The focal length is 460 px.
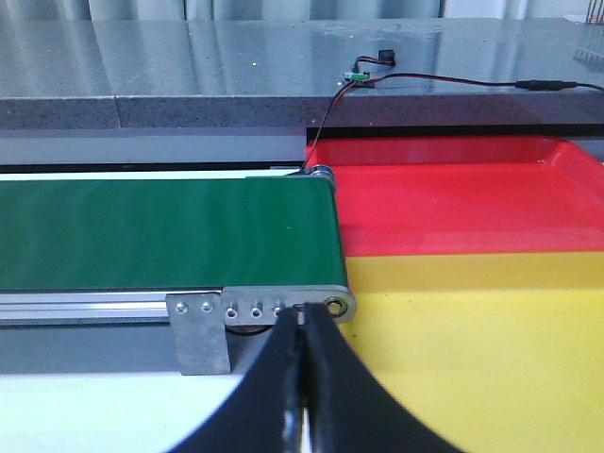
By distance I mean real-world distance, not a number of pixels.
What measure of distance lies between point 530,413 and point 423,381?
0.064 meters

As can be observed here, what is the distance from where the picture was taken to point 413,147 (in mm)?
581

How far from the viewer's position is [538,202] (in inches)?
19.88

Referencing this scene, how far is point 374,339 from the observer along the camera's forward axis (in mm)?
336

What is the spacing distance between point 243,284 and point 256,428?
0.222 meters

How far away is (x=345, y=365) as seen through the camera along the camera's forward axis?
84mm

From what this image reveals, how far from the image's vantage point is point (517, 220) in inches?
18.61

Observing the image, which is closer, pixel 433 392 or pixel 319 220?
pixel 433 392

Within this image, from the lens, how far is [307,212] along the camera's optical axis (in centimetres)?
35.9

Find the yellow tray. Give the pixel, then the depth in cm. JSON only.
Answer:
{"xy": [473, 349], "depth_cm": 32.6}

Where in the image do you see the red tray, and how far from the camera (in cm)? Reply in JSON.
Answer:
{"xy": [453, 197], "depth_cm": 51.6}

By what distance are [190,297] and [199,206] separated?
0.105 metres

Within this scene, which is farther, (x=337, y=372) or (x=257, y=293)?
(x=257, y=293)

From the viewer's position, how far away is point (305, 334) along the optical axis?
96mm

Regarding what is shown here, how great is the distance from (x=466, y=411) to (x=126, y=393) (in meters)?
0.213

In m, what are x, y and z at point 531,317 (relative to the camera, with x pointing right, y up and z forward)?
(0.175, -0.077, 0.353)

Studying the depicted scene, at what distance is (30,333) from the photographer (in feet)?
1.149

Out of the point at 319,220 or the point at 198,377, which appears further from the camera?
the point at 319,220

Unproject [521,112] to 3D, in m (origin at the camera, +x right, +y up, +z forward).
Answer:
(0.260, 0.121, 0.549)
